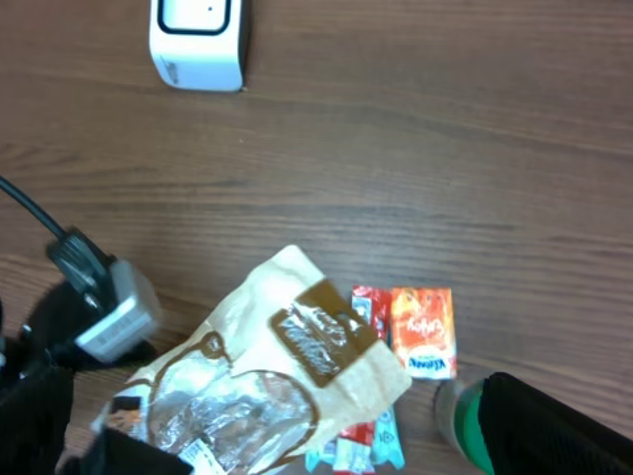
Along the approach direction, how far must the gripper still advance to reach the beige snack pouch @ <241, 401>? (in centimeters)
19.5 cm.
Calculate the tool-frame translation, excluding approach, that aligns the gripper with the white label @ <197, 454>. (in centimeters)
6.8 cm left; 24.1 cm down.
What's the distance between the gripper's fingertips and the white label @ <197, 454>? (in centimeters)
30.4 cm.
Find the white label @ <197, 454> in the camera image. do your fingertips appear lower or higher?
Higher.
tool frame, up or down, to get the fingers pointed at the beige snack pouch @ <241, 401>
Down.
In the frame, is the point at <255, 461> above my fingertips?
No.
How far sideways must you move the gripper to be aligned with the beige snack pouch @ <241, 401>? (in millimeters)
31 mm left.
